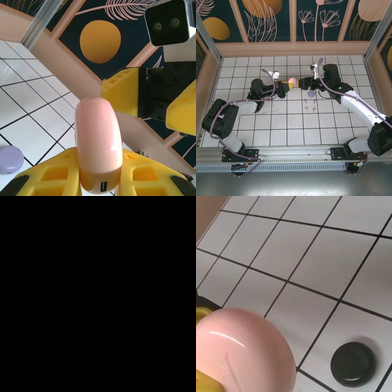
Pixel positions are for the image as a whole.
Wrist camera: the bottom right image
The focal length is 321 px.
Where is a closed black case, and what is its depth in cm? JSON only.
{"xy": [353, 363], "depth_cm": 33.5}
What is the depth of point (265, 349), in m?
0.117
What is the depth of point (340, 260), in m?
0.431
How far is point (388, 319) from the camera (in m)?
0.352
